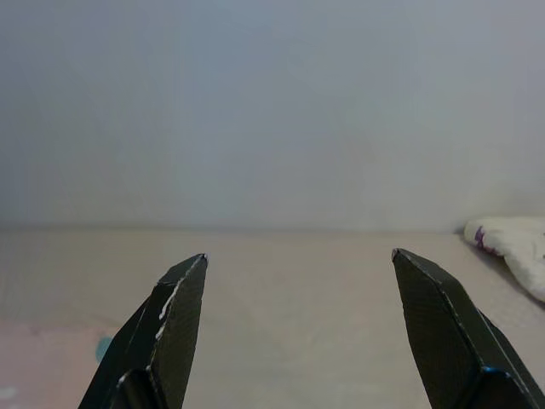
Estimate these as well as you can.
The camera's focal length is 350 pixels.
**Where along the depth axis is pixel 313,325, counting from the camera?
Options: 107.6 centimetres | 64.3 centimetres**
64.3 centimetres

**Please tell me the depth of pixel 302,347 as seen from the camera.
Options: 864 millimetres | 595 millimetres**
595 millimetres

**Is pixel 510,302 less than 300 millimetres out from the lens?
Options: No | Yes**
No

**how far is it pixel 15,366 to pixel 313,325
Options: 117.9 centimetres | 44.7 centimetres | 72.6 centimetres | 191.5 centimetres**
44.7 centimetres

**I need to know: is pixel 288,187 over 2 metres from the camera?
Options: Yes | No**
No

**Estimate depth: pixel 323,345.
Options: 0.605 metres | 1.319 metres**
0.605 metres

